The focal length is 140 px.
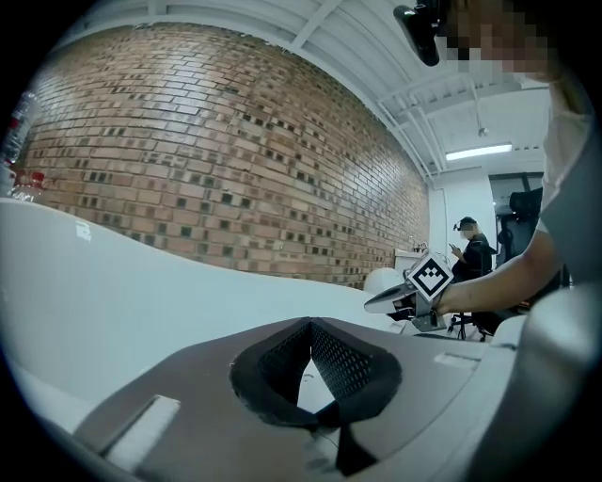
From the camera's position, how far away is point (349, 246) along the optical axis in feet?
3.349

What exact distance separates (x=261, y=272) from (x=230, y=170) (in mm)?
522

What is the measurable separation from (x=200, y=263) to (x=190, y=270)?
5.5 centimetres

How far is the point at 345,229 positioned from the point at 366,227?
261 millimetres

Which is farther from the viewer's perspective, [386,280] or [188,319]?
[386,280]

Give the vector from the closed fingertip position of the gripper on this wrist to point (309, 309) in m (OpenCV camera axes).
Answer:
(0.031, 0.321, 0.643)

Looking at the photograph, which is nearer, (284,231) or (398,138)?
(284,231)

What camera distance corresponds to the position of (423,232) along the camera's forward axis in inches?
83.29

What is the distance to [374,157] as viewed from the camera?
1211mm

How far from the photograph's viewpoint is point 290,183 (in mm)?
753

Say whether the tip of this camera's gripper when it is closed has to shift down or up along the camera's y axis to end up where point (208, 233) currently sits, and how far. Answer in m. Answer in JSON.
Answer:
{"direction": "up", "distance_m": 0.092}

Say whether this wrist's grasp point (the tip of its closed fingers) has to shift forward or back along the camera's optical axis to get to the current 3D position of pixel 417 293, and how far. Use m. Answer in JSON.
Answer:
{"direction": "forward", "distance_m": 0.105}

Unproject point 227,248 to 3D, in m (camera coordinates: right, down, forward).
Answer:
(-0.348, 0.025, 0.607)

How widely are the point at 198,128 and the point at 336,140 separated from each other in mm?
906

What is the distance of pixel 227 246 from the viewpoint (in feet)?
1.991

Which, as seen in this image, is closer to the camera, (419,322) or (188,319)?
(419,322)

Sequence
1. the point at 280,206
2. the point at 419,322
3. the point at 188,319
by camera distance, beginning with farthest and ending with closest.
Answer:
the point at 280,206 > the point at 188,319 > the point at 419,322

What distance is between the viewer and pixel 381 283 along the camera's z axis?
2.817 feet

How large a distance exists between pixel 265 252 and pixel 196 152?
592mm

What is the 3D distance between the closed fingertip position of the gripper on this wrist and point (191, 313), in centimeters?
62.1

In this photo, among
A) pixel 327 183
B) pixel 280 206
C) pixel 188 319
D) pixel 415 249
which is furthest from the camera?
pixel 415 249

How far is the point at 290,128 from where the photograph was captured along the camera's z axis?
73.2 cm

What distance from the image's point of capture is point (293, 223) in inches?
30.66

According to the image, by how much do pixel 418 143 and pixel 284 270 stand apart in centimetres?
293.9

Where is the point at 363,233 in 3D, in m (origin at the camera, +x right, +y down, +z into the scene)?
(0.495, -0.071, 1.108)

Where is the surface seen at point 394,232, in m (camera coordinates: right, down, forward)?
(1.017, -0.107, 1.418)

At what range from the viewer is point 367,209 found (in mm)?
1128
